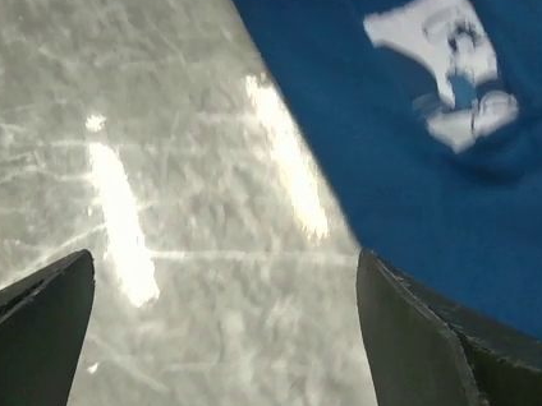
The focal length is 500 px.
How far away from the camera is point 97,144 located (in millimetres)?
379

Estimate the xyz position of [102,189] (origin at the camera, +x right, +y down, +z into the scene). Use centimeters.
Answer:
(-12.6, -1.0, 36.9)

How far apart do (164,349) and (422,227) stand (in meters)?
0.19

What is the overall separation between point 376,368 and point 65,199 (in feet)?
1.00

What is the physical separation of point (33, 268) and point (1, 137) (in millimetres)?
112

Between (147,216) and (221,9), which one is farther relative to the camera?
(221,9)

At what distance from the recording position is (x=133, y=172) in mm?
372

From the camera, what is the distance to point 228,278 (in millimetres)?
347

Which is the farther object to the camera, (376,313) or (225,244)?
(225,244)

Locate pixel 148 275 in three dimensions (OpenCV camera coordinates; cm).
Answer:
(-8.6, 5.1, 35.0)

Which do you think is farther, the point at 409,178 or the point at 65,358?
the point at 409,178

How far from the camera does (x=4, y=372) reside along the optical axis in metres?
0.09

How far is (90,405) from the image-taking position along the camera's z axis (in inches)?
12.92

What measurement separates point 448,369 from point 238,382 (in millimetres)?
266

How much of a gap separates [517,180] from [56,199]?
32.9 centimetres

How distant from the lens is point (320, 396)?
0.32 meters

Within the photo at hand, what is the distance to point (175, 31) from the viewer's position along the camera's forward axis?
40.3cm

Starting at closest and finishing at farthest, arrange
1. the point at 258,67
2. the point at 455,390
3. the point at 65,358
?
the point at 455,390, the point at 65,358, the point at 258,67

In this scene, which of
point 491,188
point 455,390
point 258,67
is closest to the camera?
point 455,390

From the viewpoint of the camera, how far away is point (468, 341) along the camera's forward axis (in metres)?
0.08

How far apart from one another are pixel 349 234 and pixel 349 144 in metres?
0.06

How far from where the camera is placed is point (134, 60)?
0.40 meters

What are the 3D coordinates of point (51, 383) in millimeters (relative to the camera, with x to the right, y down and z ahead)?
(-51, 42, 114)
